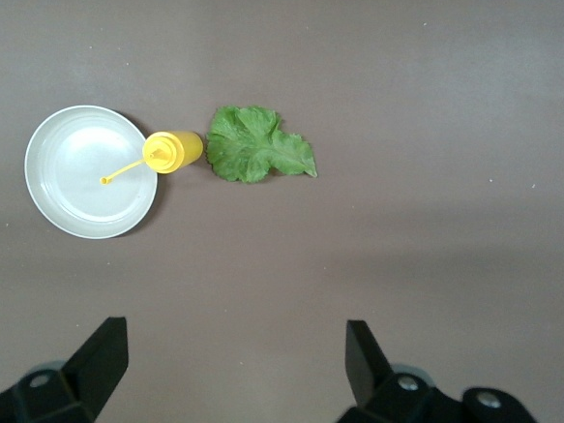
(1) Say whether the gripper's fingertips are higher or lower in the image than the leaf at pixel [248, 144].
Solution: lower
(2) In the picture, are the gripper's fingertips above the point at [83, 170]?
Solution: no
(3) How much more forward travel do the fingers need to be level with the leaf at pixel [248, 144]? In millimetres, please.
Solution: 398
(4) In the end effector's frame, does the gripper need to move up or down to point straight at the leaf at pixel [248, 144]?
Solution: up
